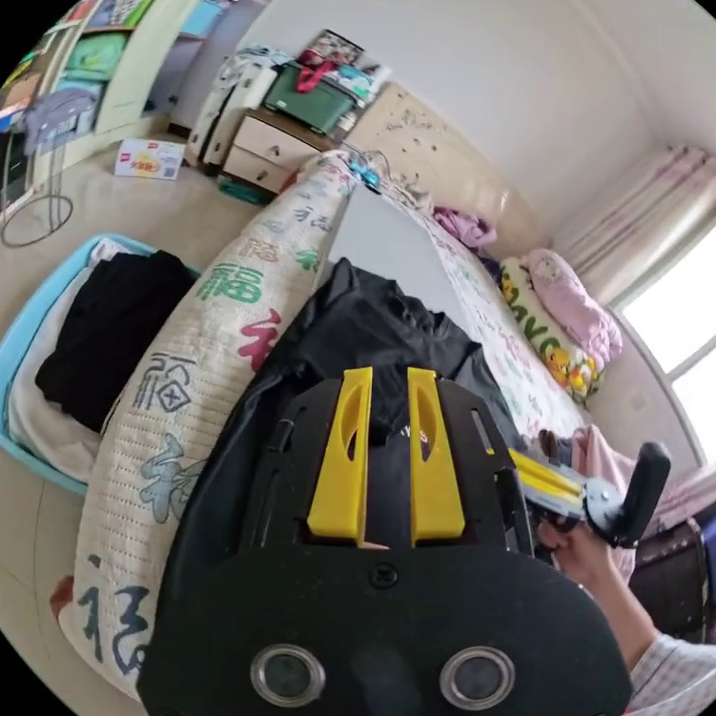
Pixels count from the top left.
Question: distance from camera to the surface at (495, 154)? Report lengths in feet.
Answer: 5.4 ft

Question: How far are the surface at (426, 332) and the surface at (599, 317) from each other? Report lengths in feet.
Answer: 4.0 ft

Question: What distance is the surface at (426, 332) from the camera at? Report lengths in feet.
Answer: 1.9 ft

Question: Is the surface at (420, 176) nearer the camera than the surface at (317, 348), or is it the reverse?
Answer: the surface at (317, 348)

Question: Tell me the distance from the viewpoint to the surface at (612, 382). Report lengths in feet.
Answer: 4.3 ft

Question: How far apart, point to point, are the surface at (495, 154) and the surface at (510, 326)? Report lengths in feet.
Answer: 5.3 ft

